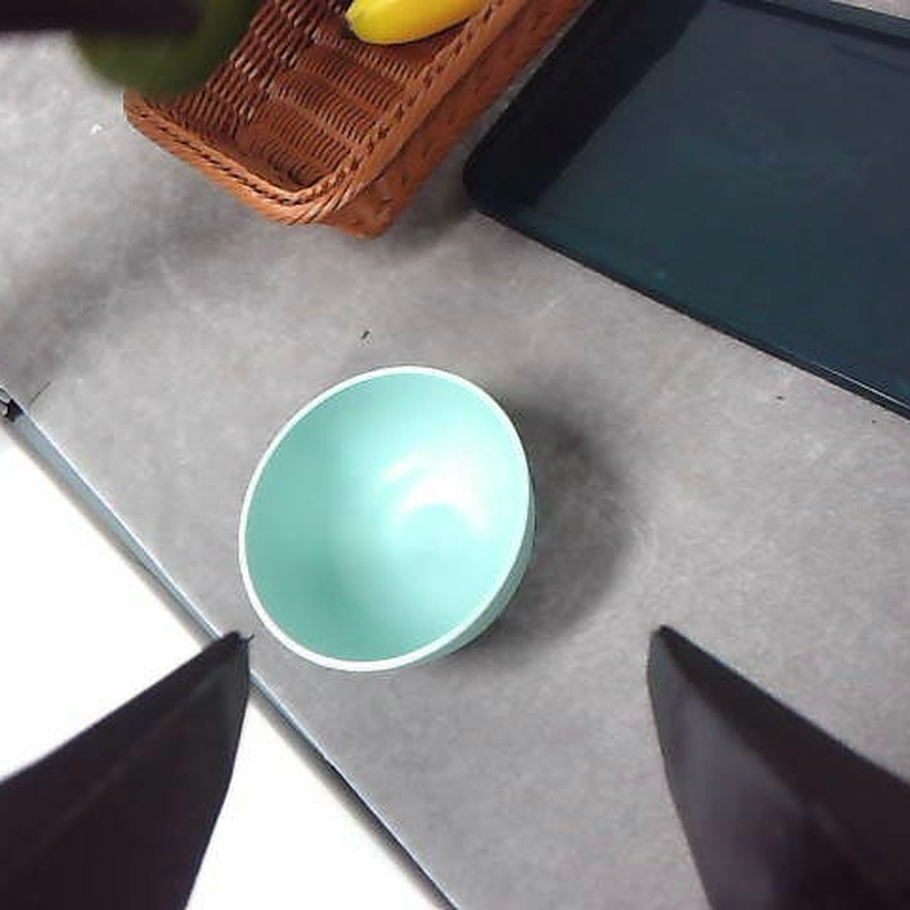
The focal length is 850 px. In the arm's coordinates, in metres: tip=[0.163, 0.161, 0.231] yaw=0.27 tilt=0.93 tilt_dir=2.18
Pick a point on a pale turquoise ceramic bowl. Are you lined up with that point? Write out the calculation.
Pale turquoise ceramic bowl: at (385, 518)
Where the gripper would land if lowered straight down: (689, 803)
Error right in the picture ≈ -0.115 m
Error up in the picture ≈ 0.118 m
Picture right, in the arm's axes = (cos(yaw), sin(yaw)) = (cos(0.27), sin(0.27)) = (0.964, 0.267)
Picture up, in the arm's axes = (-sin(yaw), cos(yaw)) = (-0.267, 0.964)
Move = error right × picture right + error up × picture up = -0.115 × (0.964, 0.267) + 0.118 × (-0.267, 0.964) = (-0.142, 0.083) m
Target = tip + move = (0.163, 0.161) + (-0.142, 0.083) = (0.021, 0.244) m
Length of the move = √((-0.142)² + 0.083²) = 0.164 m
Lined up (within 0.02 m)? 0.164 ≥ 0.02, so no
